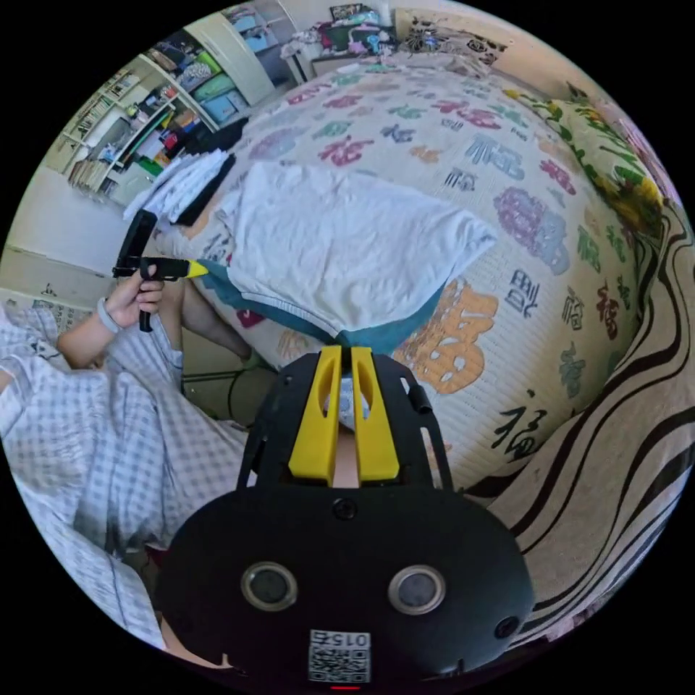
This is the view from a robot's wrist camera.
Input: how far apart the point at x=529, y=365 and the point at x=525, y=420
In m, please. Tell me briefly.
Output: The straight-line distance between the point at x=529, y=365 and the point at x=525, y=420 is 0.077 m.
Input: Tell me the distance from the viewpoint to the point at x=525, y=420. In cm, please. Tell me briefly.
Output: From the lens, the point at x=525, y=420 is about 20.8 cm away.
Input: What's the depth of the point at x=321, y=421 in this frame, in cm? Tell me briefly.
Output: Relative to the camera, the point at x=321, y=421 sits at a depth of 7.4 cm.
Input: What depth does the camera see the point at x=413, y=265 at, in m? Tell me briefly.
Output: The point at x=413, y=265 is at a depth of 0.248 m.
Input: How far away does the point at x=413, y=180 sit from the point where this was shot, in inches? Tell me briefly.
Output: Seen from the camera, the point at x=413, y=180 lies at a depth of 9.8 in.
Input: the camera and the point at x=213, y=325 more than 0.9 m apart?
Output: no
